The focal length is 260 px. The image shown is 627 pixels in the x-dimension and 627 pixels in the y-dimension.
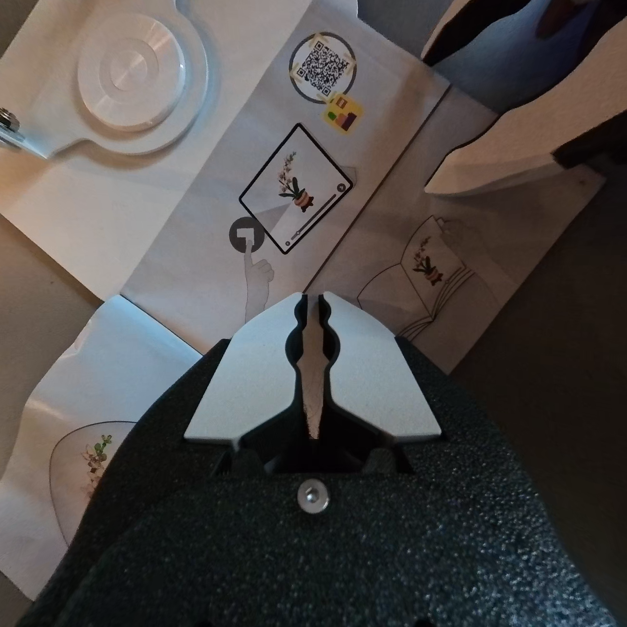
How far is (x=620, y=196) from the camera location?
130 millimetres

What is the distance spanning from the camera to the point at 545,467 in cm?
13.5

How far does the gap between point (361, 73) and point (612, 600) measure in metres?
0.300

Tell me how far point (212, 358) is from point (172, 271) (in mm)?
88

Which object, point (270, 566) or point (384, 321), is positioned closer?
point (270, 566)

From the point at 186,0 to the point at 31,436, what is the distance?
26.6cm

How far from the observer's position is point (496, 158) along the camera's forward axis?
0.101m

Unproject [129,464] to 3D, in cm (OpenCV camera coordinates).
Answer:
(-4.1, 3.4, 5.9)

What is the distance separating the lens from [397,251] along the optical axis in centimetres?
14.1

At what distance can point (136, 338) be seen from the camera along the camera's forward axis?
15.2 centimetres

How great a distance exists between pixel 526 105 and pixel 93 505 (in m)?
0.167

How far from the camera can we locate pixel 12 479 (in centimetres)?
16.3

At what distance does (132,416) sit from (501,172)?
21.7 cm

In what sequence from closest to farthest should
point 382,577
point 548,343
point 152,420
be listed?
point 382,577, point 152,420, point 548,343

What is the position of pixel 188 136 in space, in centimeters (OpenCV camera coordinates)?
(-7.1, -10.0, 14.9)

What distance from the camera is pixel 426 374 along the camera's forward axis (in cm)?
8.0

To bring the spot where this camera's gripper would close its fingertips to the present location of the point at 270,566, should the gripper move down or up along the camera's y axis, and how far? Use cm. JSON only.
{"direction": "down", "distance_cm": 4.9}

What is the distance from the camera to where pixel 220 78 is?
5.76 inches

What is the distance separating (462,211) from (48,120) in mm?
238

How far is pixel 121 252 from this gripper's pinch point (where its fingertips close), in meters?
0.115

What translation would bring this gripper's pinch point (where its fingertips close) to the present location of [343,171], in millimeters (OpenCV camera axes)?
(16, -68, -2)

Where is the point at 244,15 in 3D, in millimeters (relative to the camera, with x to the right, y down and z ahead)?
(-38, -164, 145)

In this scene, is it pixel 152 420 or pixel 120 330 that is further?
pixel 120 330

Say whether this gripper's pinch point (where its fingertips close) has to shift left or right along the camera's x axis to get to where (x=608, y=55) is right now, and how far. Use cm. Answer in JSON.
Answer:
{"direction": "right", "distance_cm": 8.4}

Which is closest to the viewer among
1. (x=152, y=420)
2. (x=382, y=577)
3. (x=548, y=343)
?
(x=382, y=577)

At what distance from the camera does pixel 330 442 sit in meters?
0.144

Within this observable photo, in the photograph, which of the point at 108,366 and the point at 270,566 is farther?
the point at 108,366
